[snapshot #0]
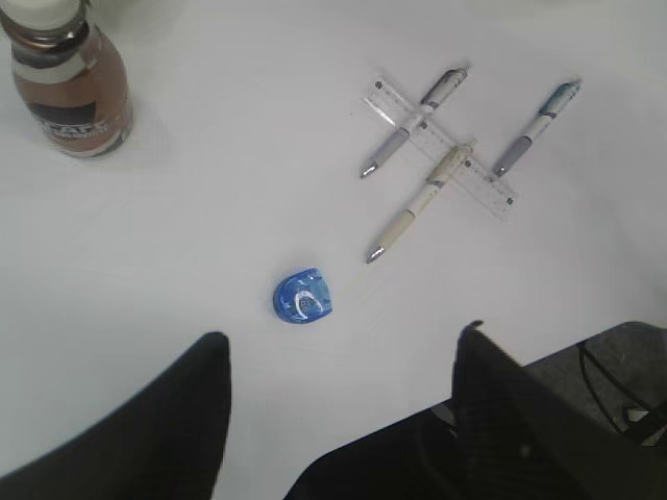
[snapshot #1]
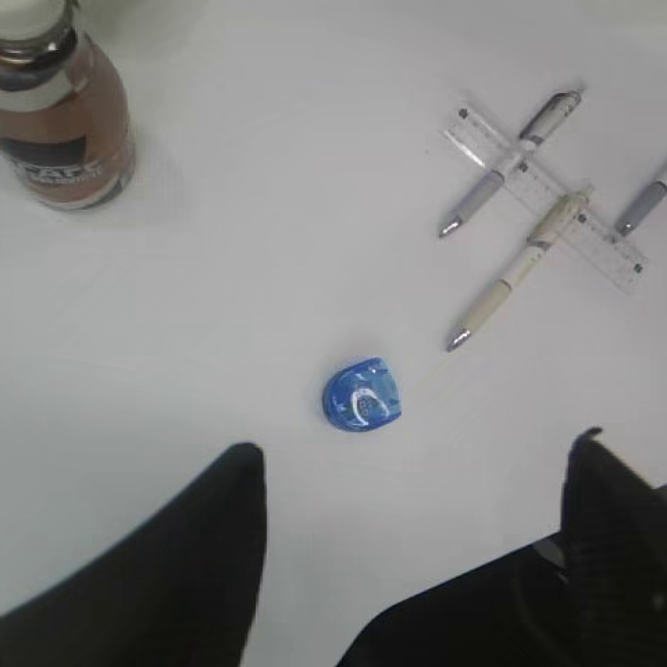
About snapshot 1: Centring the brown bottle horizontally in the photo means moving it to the right.
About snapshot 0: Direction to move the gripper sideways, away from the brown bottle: right.
